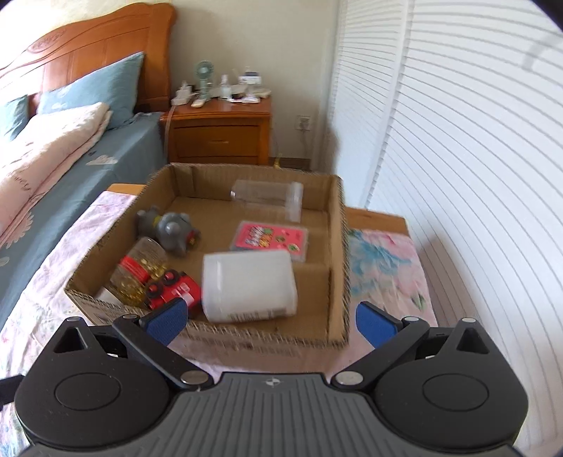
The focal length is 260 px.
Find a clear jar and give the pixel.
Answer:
(267, 196)

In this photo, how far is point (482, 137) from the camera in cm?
28.3

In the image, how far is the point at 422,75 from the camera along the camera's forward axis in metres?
0.410

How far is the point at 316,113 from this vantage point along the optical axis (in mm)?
1364

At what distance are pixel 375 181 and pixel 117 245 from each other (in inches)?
27.01

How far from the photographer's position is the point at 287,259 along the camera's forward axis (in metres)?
0.249

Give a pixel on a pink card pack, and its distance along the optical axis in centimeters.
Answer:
(271,239), 31.7 centimeters

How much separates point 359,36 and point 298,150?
2.733 ft

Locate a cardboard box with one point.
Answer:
(337, 246)

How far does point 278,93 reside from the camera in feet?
4.196

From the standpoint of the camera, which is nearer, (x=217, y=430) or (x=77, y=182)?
(x=217, y=430)

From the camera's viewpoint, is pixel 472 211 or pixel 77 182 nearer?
pixel 472 211

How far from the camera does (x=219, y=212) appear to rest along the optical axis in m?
0.374

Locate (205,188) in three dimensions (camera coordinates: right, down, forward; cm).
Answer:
(-10.1, -8.0, 38.2)

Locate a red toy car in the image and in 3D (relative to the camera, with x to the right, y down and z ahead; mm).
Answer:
(172, 287), at (-97, 44, 239)

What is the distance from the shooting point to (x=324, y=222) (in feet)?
1.197

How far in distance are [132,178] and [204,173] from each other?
62.4cm

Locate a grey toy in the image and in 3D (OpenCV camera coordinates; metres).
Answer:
(172, 230), at (-0.113, -0.012, 0.282)

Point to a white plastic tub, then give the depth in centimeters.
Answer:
(248,287), 22.6 centimeters

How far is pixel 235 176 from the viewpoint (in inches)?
14.30

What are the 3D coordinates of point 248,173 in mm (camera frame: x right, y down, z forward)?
(-34, -95, 357)

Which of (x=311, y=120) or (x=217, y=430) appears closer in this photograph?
(x=217, y=430)

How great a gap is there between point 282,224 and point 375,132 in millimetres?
596
